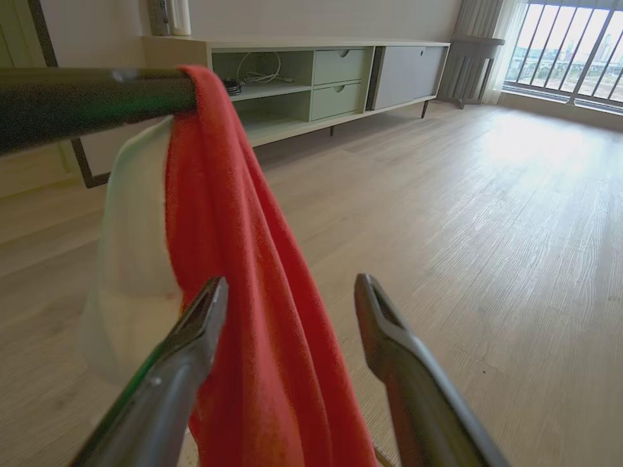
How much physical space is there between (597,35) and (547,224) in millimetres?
2738

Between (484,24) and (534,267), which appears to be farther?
(484,24)

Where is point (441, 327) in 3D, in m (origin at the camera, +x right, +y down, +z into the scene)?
(0.305, 0.221, 0.779)

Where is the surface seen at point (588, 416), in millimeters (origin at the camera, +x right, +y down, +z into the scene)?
(521, 345, 621)

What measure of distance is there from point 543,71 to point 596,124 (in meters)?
0.709

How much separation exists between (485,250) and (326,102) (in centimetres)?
97.5

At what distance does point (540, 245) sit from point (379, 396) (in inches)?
34.06

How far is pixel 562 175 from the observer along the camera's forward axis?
1.702 metres

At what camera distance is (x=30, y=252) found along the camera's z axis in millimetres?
892

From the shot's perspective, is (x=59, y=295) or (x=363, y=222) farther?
(x=363, y=222)

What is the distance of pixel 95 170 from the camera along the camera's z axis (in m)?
1.262

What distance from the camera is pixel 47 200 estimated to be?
1.155 meters

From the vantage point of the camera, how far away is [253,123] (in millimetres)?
1435

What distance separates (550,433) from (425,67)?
6.828 feet

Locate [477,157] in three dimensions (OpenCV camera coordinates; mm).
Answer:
(917, -422, 1839)

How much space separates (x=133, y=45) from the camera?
1.204 metres

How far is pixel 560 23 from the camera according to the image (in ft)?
9.486

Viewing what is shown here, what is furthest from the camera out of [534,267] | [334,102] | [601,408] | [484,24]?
[484,24]

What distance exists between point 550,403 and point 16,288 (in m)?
1.243

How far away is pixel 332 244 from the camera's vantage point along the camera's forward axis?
1.030 metres

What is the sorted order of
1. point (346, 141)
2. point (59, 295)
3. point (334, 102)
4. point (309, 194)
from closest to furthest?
point (59, 295)
point (309, 194)
point (334, 102)
point (346, 141)

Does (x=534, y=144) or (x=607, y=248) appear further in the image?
(x=534, y=144)

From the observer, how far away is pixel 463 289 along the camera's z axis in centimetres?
89.8
